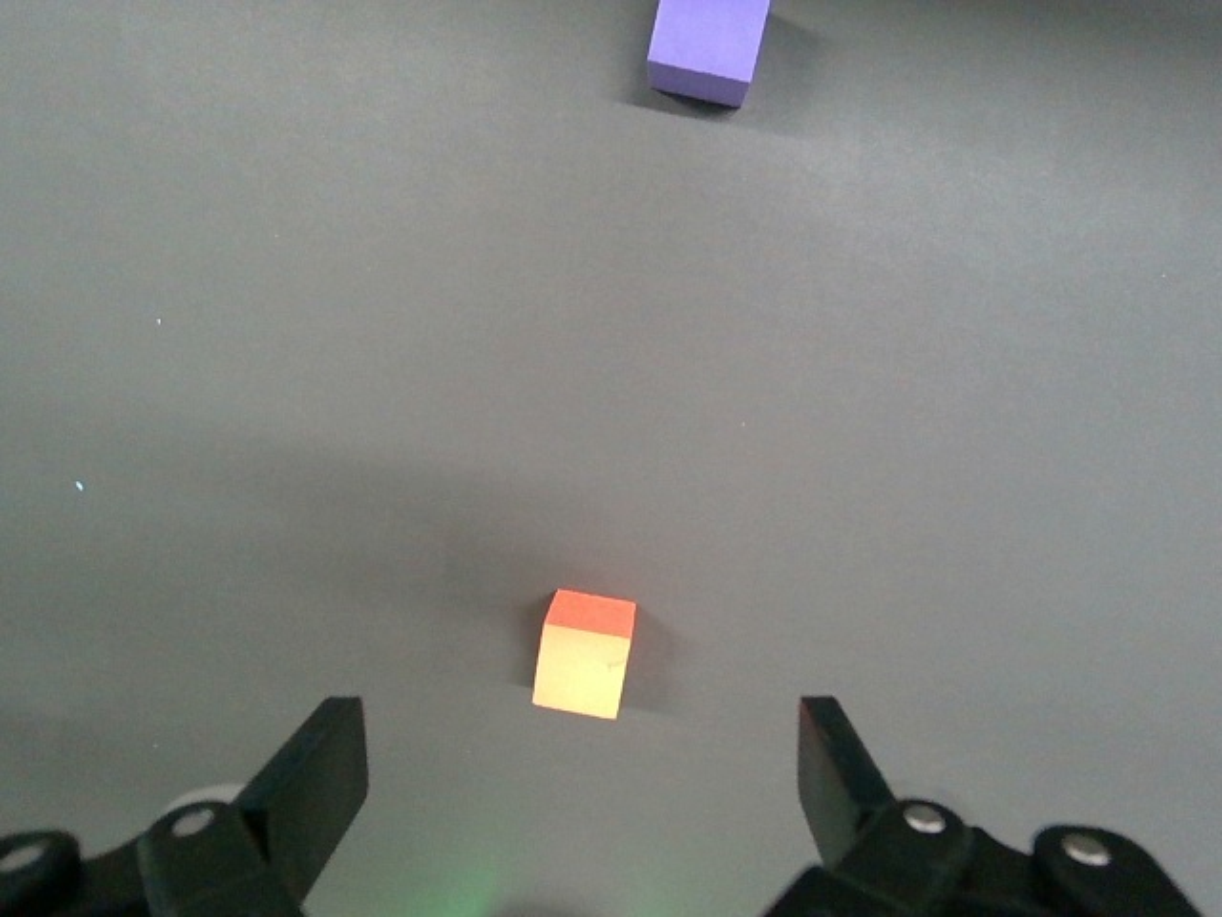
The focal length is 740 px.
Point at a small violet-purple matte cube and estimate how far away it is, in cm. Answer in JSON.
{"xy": [709, 46], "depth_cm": 41.4}
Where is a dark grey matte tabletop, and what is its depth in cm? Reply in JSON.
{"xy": [993, 421], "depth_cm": 50.3}
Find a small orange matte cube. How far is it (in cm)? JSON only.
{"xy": [585, 654], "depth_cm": 49.6}
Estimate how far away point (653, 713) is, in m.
0.57
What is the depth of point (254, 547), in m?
0.56
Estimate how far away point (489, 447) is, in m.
0.53
